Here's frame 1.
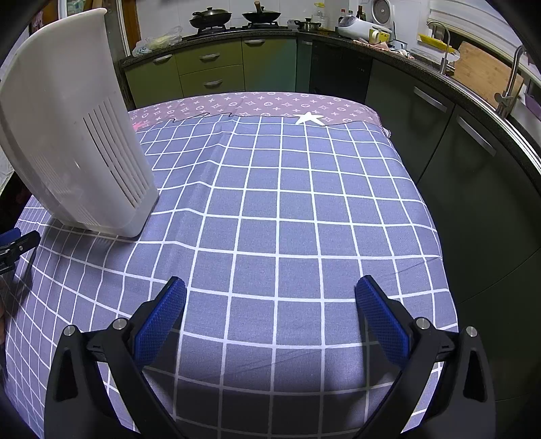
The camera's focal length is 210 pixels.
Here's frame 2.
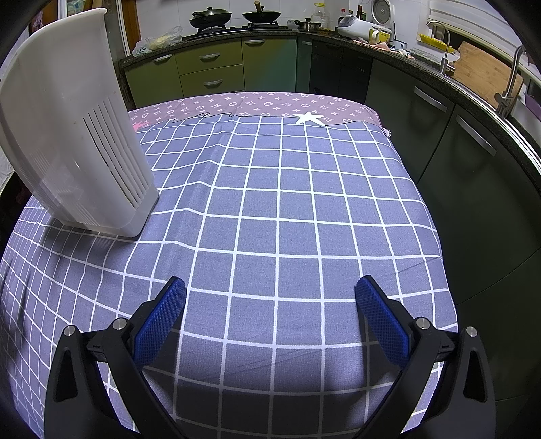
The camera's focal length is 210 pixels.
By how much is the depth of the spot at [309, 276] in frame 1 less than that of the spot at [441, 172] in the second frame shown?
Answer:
31.1 centimetres
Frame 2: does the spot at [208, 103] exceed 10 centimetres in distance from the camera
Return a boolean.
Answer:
true
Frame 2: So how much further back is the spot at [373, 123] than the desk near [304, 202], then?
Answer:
around 8.1 centimetres
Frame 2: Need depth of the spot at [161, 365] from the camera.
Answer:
around 8.6 centimetres
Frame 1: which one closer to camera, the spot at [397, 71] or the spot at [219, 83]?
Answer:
the spot at [397, 71]
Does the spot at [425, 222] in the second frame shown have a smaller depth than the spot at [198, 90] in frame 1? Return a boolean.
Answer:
true
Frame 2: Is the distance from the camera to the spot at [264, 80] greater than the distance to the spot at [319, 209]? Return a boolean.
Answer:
true
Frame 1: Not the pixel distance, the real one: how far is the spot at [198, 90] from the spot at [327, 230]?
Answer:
around 161.9 centimetres
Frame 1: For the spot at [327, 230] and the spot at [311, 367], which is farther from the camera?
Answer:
the spot at [327, 230]
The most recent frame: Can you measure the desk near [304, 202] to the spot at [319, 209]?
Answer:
around 1.2 centimetres
